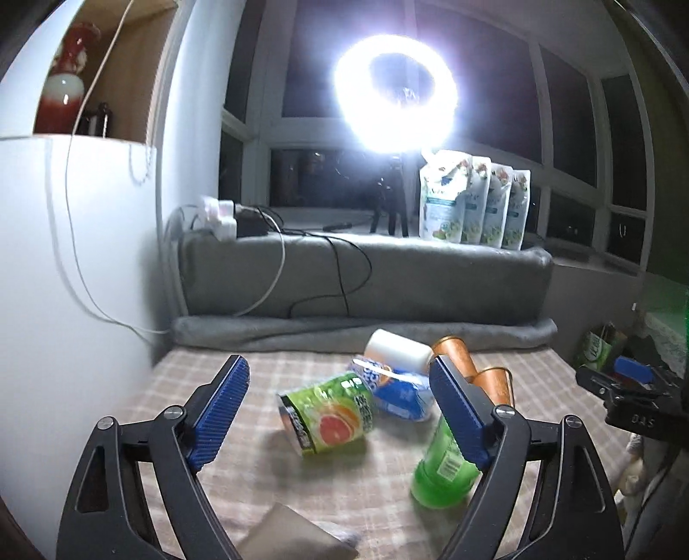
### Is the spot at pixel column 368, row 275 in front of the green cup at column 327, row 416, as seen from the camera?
no

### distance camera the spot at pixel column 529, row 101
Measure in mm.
988 mm

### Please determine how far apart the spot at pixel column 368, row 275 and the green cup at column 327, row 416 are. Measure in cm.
28.6 cm

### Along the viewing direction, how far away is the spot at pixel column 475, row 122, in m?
1.056 m

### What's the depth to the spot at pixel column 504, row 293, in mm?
502 mm

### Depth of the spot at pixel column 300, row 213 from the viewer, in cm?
120.3 cm

